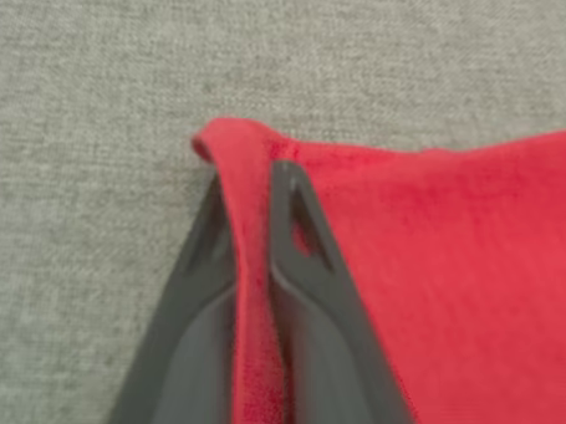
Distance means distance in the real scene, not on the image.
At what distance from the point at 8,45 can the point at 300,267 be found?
0.075 m

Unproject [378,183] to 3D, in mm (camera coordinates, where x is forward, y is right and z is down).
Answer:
(106, 17, -5)

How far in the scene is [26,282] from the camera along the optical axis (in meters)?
0.091

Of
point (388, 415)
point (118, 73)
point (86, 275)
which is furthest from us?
point (118, 73)

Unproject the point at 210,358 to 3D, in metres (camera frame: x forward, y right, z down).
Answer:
(0.072, -0.008, 0.017)

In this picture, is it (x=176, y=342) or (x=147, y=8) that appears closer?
(x=176, y=342)

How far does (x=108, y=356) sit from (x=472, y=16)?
106 millimetres

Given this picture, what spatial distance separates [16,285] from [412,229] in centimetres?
6.4

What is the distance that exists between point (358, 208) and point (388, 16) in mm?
52

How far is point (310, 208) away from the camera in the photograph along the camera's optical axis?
0.306 ft

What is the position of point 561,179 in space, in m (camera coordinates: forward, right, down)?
(0.113, 0.050, -0.006)

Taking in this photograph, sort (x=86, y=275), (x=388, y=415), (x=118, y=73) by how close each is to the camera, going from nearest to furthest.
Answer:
(x=388, y=415) → (x=86, y=275) → (x=118, y=73)

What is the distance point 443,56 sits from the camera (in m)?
0.129

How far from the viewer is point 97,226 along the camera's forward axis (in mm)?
97

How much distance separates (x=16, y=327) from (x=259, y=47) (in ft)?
0.229

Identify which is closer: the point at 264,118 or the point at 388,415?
the point at 388,415

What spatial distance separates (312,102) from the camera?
11.6 cm

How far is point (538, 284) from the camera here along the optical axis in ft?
0.336

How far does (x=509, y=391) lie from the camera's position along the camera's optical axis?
93 millimetres

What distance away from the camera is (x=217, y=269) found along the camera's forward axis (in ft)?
0.268

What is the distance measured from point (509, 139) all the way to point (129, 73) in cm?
7.4

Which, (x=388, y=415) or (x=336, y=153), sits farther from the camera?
(x=336, y=153)

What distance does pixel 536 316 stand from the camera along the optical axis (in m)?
0.099
